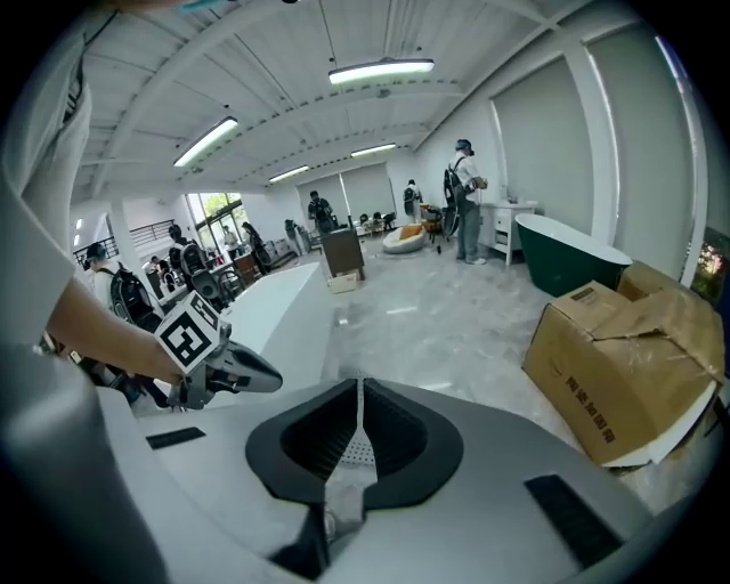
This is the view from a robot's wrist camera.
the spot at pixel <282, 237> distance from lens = 214.8 in
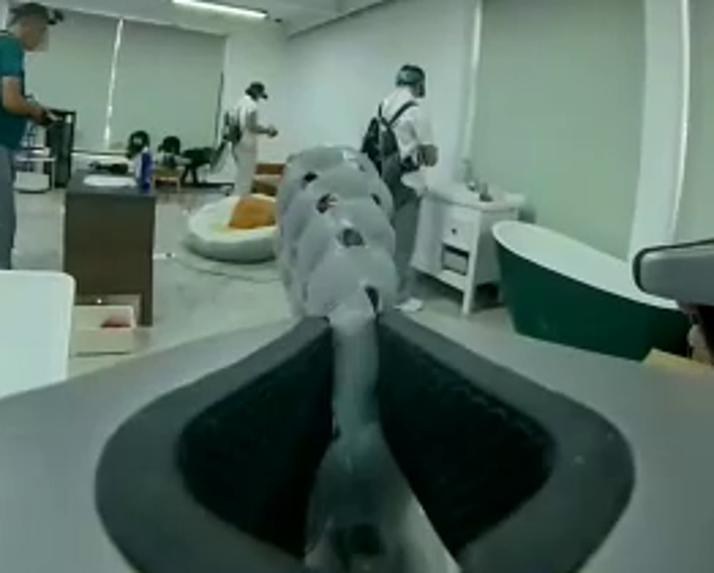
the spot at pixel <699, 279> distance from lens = 6.9 in
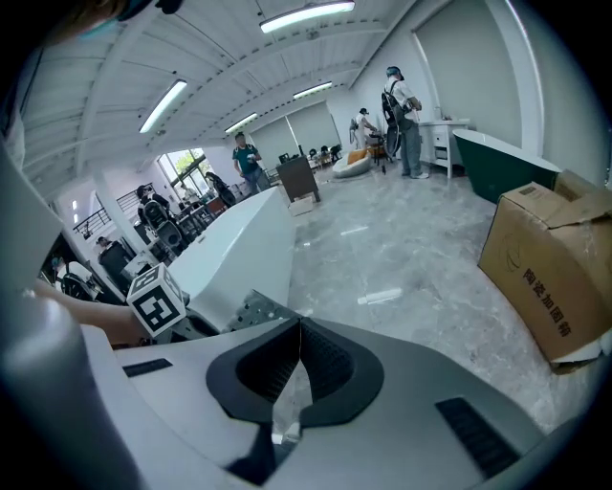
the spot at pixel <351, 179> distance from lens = 108.1 in
